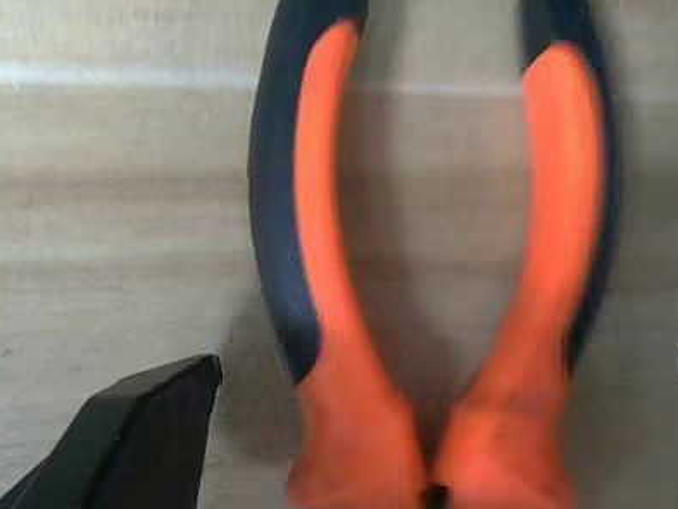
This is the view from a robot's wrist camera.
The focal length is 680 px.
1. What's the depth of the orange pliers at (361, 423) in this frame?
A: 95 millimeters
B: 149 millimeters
A
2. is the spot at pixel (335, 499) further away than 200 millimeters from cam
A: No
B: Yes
A
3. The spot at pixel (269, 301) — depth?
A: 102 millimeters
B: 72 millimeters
A
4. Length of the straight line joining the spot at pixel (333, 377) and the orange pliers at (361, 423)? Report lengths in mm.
8 millimeters.
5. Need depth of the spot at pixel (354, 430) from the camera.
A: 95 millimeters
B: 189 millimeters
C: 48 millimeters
A
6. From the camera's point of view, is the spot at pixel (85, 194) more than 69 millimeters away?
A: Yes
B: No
A
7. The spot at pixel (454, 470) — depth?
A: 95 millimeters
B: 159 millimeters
A
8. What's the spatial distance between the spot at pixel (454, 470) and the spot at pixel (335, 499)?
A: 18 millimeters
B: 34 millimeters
A
